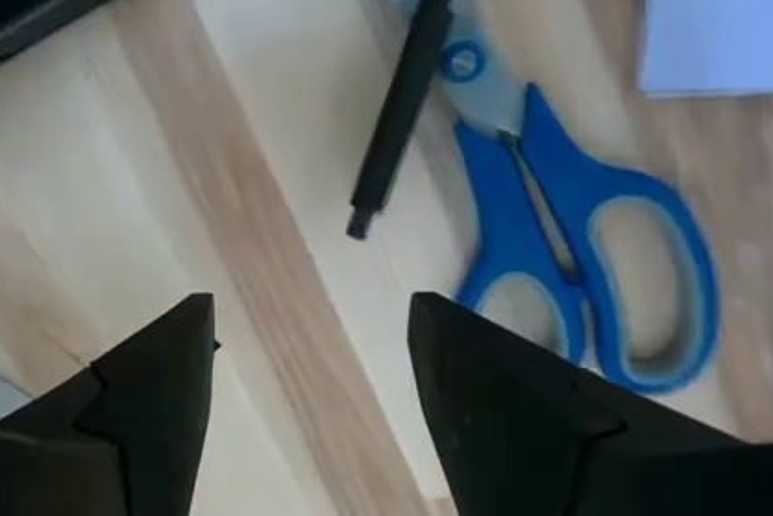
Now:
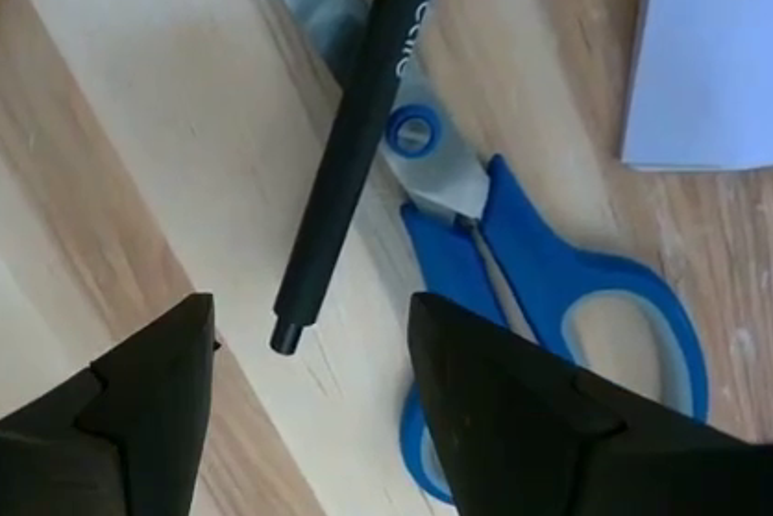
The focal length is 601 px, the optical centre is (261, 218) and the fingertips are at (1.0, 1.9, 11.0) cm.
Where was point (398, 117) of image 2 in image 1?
[452, 50]
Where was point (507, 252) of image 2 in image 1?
[540, 162]
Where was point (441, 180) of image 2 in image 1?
[486, 101]
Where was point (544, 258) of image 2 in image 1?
[571, 167]
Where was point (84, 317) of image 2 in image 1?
[193, 223]
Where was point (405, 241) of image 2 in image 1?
[458, 155]
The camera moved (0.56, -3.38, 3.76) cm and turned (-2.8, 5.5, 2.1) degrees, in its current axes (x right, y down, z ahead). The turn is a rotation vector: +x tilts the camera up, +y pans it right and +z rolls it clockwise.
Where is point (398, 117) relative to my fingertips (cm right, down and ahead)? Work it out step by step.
In image 1: (452, 50)
Lens distortion: small
With the camera's turn undone = (452, 50) rotated by (2.8, -5.5, -2.1) degrees = (386, 17)
Disparity in y = 17 - 117 = -100 px
Pixels from centre = 17 - 218 = -201 px
Depth = (focal length * move down - pixels from centre * move ahead) / disparity = (601 * (-3.38) - (-201) * 3.76) / (-100) = (-2031.38 - (-755.76)) / (-100) = -1275.62 / (-100) = 12.8 cm
Right of the camera = (x - centre x) * depth / focal length = (398 - 261) * 12.8 / 601 = 2.9 cm
Down from the camera = (y - centre y) * depth / focal length = (117 - 218) * 12.8 / 601 = -2.2 cm
From the fingertips = (right, down, depth) - fingertips = (2.9, -2.2, 12.8) - (1.0, 1.9, 11.0) = (1.9, -4.1, 1.8) cm
Between the fingers? no
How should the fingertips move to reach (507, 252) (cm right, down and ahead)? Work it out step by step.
In image 1: (540, 162)
Lens distortion: small
With the camera's turn undone = (540, 162) rotated by (2.8, -5.5, -2.1) degrees = (471, 126)
Disparity in y = 126 - 252 = -126 px
Pixels from centre = 126 - 218 = -92 px
Depth = (focal length * move down - pixels from centre * move ahead) / disparity = (601 * (-3.38) - (-92) * 3.76) / (-126) = (-2031.38 - (-345.92)) / (-126) = -1685.46 / (-126) = 13.4 cm
Right of the camera = (x - centre x) * depth / focal length = (507 - 261) * 13.4 / 601 = 5.5 cm
Down from the camera = (y - centre y) * depth / focal length = (252 - 218) * 13.4 / 601 = 0.8 cm
From the fingertips = (right, down, depth) - fingertips = (5.5, 0.8, 13.4) - (1.0, 1.9, 11.0) = (4.5, -1.1, 2.4) cm
Between the fingers? no
